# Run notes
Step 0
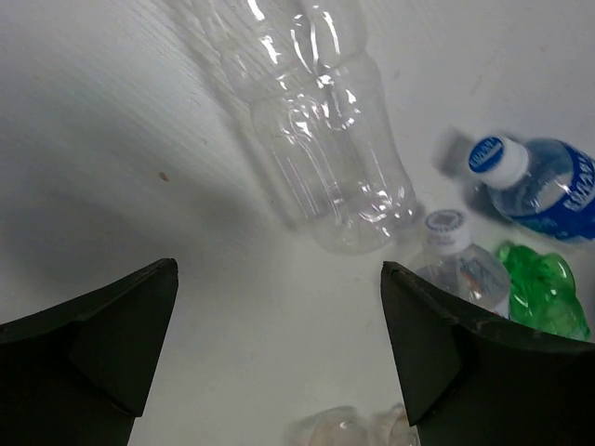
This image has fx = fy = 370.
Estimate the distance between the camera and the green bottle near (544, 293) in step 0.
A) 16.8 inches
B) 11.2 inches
B)
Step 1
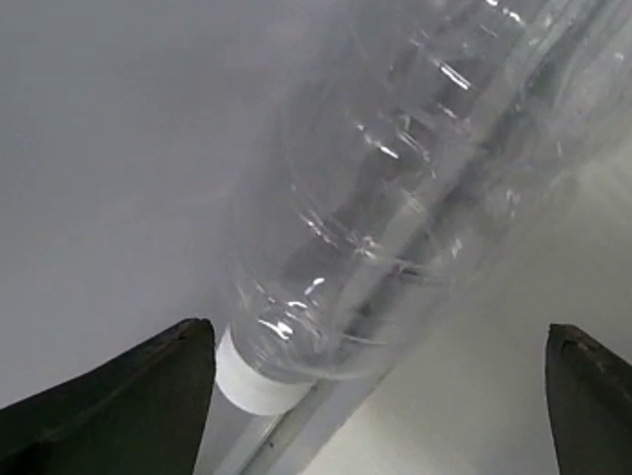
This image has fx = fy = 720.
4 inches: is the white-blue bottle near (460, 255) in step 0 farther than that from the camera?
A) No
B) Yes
B)
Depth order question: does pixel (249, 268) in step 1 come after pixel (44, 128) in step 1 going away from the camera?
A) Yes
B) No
A)
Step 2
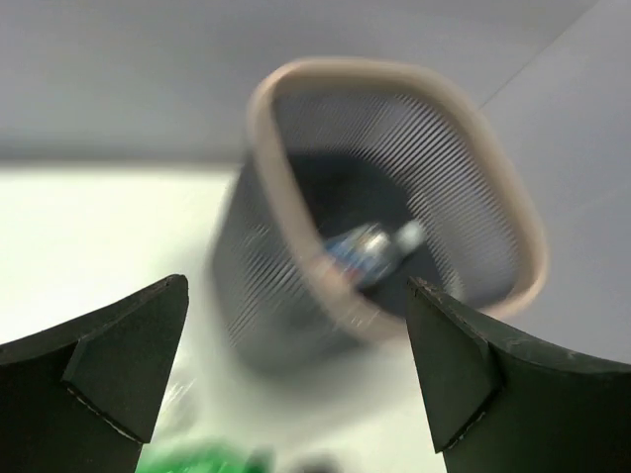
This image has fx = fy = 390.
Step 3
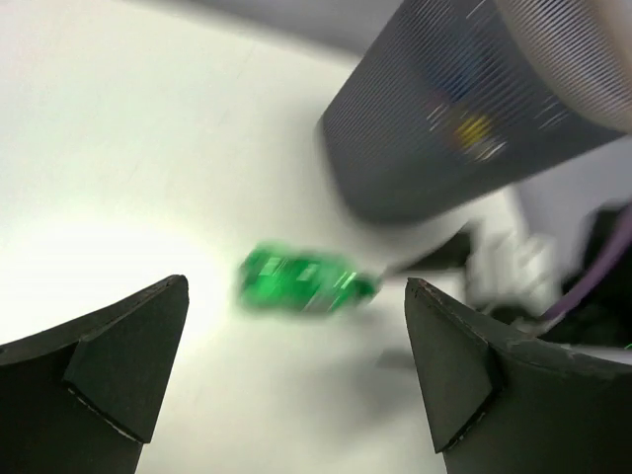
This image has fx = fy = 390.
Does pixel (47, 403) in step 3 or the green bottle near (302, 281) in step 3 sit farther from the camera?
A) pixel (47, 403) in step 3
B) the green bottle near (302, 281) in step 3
B)
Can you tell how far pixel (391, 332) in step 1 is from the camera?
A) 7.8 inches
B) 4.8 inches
A)
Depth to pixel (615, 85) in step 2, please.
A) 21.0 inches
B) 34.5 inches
A)
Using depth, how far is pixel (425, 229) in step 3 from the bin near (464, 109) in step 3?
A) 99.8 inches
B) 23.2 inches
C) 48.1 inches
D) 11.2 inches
D)
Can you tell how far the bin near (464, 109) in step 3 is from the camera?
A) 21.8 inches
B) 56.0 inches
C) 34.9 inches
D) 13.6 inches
D)
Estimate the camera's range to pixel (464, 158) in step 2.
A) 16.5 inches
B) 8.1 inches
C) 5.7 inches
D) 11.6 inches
A)
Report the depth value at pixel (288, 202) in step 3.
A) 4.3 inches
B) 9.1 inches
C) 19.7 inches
C)
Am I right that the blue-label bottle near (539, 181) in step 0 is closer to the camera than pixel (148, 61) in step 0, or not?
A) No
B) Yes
A)
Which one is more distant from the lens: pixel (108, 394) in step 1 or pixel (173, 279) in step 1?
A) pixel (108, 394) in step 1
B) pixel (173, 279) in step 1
B)
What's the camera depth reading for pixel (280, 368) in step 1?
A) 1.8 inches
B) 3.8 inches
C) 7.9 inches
C)
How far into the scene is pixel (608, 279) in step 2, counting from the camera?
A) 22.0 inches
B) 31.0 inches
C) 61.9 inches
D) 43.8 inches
A)
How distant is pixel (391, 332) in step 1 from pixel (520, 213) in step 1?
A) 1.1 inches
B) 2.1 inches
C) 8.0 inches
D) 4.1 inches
B)
